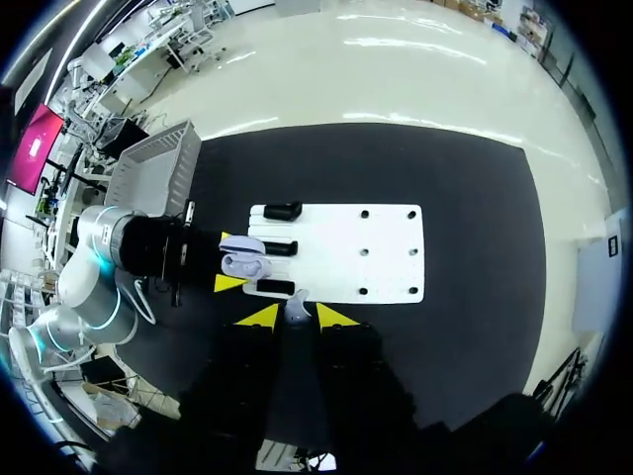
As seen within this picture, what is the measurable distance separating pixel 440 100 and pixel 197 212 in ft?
5.699

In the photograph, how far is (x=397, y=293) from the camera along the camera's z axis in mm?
289

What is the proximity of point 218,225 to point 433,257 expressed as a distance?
0.390 meters

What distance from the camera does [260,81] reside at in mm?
1597

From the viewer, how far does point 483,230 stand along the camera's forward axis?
27.7cm

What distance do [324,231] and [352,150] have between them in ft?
0.530

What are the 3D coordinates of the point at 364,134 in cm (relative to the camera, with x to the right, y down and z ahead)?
(11.6, -18.9, 36.7)

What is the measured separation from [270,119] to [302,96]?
32.7 cm

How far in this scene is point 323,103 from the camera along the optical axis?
1.358 meters

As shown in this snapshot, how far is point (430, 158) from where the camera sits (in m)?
0.328

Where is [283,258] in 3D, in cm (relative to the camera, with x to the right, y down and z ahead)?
(-3.5, 4.5, 33.6)

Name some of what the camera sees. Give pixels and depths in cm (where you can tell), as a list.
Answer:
- small whitish earbud [298,308]
- case [245,263]: 19.6 cm

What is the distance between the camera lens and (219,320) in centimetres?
33.7

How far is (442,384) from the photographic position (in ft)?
0.752

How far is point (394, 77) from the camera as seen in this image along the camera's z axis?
4.201ft

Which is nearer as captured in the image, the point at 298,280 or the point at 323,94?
the point at 298,280

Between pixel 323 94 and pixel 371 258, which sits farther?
pixel 323 94

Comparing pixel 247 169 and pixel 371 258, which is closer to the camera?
pixel 371 258
